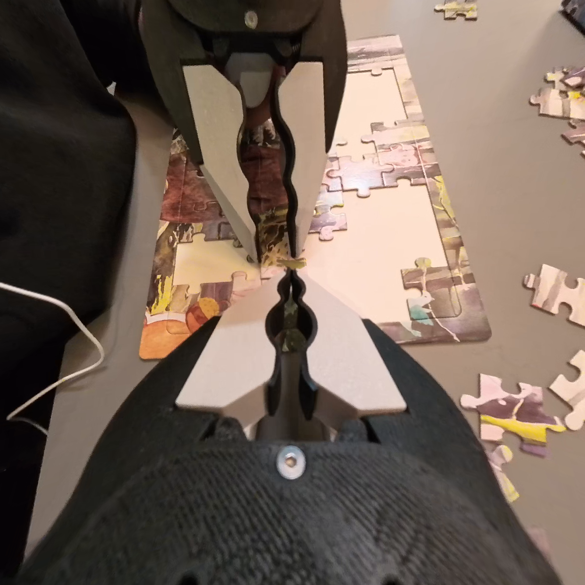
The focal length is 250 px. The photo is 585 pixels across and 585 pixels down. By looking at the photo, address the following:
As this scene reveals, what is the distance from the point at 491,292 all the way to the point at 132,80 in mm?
361

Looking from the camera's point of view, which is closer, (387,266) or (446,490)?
(446,490)

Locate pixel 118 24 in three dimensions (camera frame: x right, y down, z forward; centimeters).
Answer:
(-14.0, -21.5, 19.8)

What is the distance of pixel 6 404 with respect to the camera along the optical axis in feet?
0.475

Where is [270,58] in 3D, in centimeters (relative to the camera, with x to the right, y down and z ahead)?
(-1.2, -12.8, 13.4)

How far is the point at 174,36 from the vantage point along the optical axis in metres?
0.109

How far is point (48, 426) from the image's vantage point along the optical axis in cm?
15.2

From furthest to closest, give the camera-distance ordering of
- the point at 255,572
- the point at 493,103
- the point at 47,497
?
the point at 493,103 → the point at 47,497 → the point at 255,572

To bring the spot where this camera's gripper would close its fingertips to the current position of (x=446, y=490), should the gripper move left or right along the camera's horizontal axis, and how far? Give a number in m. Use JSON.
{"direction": "right", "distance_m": 0.029}

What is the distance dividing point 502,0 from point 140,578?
0.473m

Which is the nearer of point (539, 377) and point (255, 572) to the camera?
point (255, 572)

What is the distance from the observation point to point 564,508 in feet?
0.387

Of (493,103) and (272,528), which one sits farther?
(493,103)

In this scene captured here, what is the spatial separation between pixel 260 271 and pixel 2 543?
20.6 cm

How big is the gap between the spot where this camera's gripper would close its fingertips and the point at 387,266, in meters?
0.066

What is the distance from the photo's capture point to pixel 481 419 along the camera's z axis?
132 mm

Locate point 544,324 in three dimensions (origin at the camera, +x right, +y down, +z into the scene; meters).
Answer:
(0.151, 0.019, 0.147)

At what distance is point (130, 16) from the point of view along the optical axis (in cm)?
18.9

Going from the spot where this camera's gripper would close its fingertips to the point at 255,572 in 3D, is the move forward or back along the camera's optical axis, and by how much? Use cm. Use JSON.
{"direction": "back", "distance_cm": 11.5}

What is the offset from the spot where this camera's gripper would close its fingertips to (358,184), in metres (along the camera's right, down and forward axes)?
(0.051, -0.068, 0.036)

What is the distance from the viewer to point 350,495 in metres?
0.045

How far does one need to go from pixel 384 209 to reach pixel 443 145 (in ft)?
0.261

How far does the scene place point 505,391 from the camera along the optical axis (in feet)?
0.446

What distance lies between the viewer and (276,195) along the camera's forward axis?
19.0 centimetres

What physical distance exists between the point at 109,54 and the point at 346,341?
32.2 centimetres

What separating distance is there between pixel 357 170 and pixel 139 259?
7.05 inches

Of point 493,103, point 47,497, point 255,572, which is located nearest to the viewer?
point 255,572
